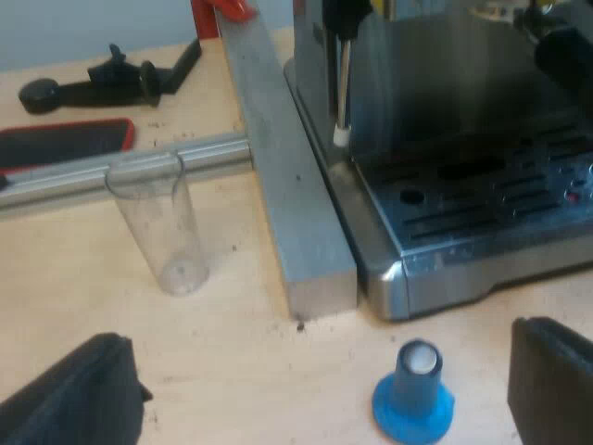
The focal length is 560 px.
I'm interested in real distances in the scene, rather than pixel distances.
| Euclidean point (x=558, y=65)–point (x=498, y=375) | 7.9 inches |
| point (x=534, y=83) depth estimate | 18.2 inches |
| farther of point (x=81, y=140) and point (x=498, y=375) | Point (x=81, y=140) |
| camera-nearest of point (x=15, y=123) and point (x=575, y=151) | Point (x=575, y=151) |
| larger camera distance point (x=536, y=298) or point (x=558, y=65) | Point (x=536, y=298) |
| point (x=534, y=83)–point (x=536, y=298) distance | 6.9 inches |
